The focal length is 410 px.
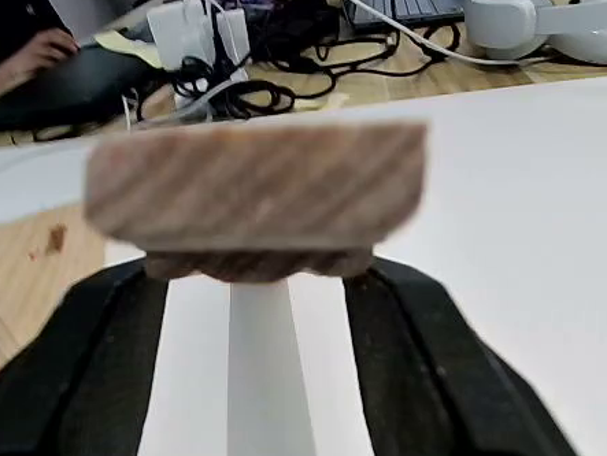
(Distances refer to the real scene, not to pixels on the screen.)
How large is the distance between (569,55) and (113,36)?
2.629 ft

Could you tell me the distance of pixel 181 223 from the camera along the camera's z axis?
0.06 m

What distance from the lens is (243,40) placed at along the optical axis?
0.55 meters

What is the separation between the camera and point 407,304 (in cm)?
7.1

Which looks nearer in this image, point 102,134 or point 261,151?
point 261,151

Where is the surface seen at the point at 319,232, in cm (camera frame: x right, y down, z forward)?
(0.2, 0.1, 6.5)

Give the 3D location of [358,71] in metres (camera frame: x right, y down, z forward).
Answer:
(0.069, -0.201, 0.554)

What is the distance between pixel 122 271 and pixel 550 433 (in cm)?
7.2

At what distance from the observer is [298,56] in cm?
62.7

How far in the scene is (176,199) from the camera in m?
0.06

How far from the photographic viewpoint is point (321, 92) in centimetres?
51.6

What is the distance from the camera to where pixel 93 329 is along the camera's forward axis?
61 mm

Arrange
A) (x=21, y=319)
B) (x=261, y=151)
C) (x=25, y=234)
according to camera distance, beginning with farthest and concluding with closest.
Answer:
(x=25, y=234) → (x=21, y=319) → (x=261, y=151)

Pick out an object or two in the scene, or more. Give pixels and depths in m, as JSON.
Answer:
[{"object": "raised leg", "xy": [256, 184], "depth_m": 0.063}]

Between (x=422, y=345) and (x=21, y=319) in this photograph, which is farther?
(x=21, y=319)

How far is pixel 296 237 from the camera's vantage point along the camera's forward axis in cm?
6.5

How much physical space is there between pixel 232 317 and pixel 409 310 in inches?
7.22
